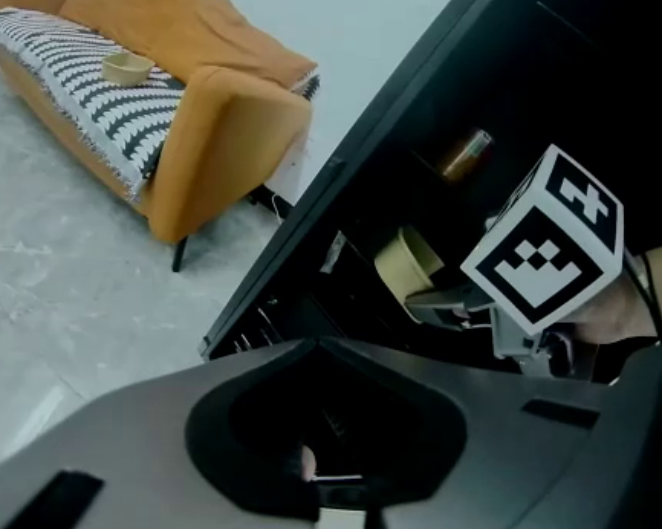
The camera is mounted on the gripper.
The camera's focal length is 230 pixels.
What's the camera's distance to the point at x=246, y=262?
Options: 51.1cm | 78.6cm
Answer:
78.6cm
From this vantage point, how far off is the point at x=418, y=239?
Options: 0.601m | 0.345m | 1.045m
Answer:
0.345m
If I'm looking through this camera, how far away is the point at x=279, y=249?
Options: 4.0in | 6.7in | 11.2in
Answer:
11.2in
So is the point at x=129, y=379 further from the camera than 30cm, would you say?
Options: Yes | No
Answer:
Yes
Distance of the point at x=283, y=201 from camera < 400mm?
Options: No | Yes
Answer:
No
